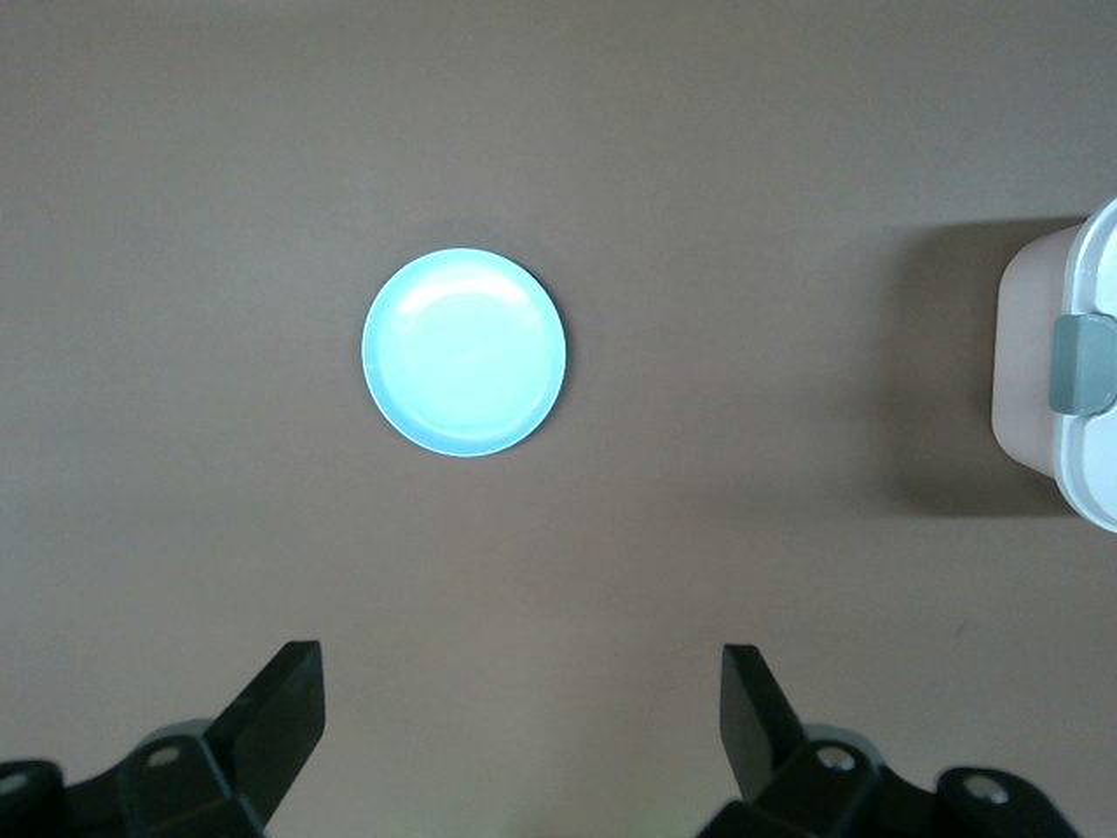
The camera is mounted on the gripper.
Edge to edge, the blue plate spans 0.185 metres.
The estimated depth of the white box from the camera is 0.436 metres.
The blue plate lies at roughly 0.616 metres from the camera.
Taking depth into account, the white box at (1069, 388) and the blue plate at (465, 351) are 0.458 metres apart.
